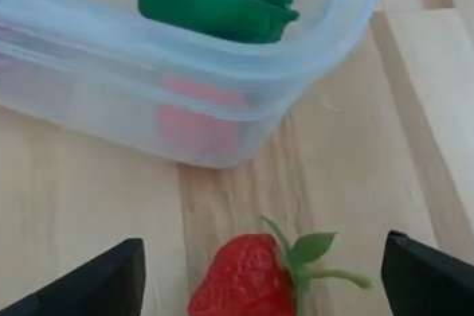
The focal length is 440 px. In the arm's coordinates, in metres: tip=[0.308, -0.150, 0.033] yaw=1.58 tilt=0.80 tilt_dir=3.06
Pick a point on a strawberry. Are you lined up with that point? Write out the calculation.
Strawberry: pixel (247, 296)
Going straight down, the gripper lands at: (253, 267)
Error right in the picture ≈ -0.002 m
Error up in the picture ≈ -0.007 m
Picture right, in the arm's axes = (cos(yaw), sin(yaw)) = (cos(1.58), sin(1.58)) = (-0.009, 1.000)
Picture up, in the arm's axes = (-sin(yaw), cos(yaw)) = (-1.000, -0.009)
Move = error right × picture right + error up × picture up = -0.002 × (-0.009, 1.000) + (-0.007) × (-1.000, -0.009) = (0.007, -0.002) m
Goal = tip + move = (0.308, -0.150) + (0.007, -0.002) = (0.315, -0.152) m
Length of the move = √(0.007² + (-0.002)²) = 0.007 m
Lined up (within 0.02 m)? 0.007 < 0.02, so yes
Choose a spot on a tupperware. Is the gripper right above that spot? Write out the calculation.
Tupperware: pixel (47, 47)
Going straight down, the gripper lands at: (253, 267)
Error right in the picture ≈ -0.049 m
Error up in the picture ≈ 0.032 m
Picture right, in the arm's axes = (cos(yaw), sin(yaw)) = (cos(1.58), sin(1.58)) = (-0.009, 1.000)
Picture up, in the arm's axes = (-sin(yaw), cos(yaw)) = (-1.000, -0.009)
Move = error right × picture right + error up × picture up = -0.049 × (-0.009, 1.000) + 0.032 × (-1.000, -0.009) = (-0.032, -0.049) m
Goal = tip + move = (0.308, -0.150) + (-0.032, -0.049) = (0.276, -0.199) m
Length of the move = √((-0.032)² + (-0.049)²) = 0.059 m
Lined up (within 0.02 m)? 0.059 ≥ 0.02, so no
